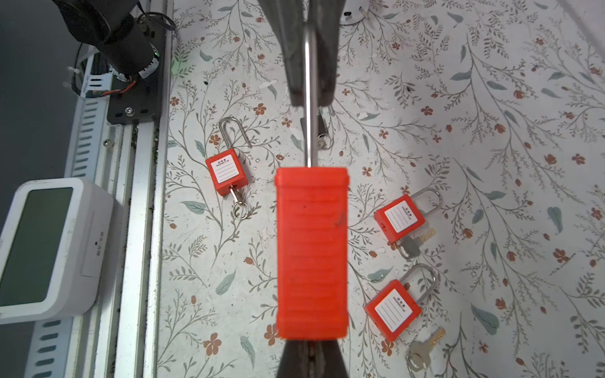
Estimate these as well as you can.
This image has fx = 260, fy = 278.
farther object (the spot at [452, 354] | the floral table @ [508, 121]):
the floral table @ [508, 121]
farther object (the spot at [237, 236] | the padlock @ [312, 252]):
the spot at [237, 236]
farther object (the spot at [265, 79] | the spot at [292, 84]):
the spot at [265, 79]
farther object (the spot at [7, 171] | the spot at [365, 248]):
the spot at [7, 171]
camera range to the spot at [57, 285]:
259 millimetres
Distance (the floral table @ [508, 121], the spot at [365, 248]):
284 millimetres
